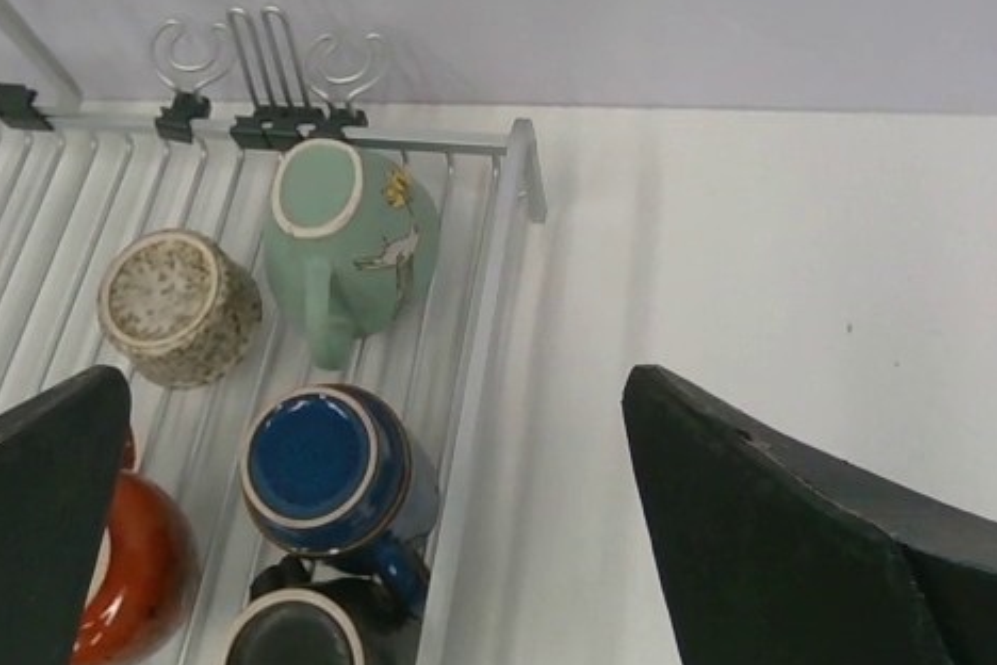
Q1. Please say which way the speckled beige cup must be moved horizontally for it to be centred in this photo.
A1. right

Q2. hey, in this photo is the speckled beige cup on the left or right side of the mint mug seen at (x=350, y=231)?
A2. left

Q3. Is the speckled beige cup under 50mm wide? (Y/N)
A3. N

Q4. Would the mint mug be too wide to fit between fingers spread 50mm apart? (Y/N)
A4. Y

